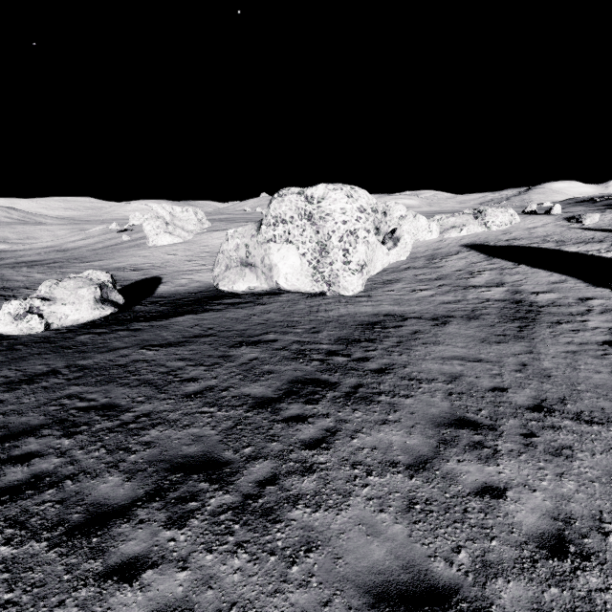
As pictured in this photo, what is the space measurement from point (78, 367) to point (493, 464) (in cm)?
1284

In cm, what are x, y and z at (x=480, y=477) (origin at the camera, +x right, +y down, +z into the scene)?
(324, 319, 569)

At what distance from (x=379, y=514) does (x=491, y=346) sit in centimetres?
912

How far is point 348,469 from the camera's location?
5906 millimetres

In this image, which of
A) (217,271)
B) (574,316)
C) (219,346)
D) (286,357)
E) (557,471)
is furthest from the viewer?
(217,271)

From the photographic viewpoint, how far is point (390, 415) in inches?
300

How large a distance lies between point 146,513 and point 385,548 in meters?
3.83

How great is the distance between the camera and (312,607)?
376 centimetres

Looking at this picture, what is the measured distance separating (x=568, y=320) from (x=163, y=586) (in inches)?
685

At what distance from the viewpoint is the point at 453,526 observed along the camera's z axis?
15.6 ft

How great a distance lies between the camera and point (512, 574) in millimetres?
4102

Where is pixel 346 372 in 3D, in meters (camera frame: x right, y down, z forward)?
(1.32, 2.17, 9.97)

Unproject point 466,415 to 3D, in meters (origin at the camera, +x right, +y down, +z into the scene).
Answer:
(3.96, 2.71, 7.57)

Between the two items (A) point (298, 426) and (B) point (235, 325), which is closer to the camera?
(A) point (298, 426)

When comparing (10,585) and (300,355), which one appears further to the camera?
(300,355)

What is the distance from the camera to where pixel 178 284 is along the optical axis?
34.8 m

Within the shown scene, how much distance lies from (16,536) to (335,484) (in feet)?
16.6

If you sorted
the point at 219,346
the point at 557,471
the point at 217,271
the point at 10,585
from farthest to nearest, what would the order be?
the point at 217,271 → the point at 219,346 → the point at 557,471 → the point at 10,585

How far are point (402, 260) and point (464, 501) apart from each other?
1098 inches

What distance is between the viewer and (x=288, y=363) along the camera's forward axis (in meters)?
10.8

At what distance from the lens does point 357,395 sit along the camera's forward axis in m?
8.55

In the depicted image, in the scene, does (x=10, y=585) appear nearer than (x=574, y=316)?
Yes

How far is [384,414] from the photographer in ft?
25.1
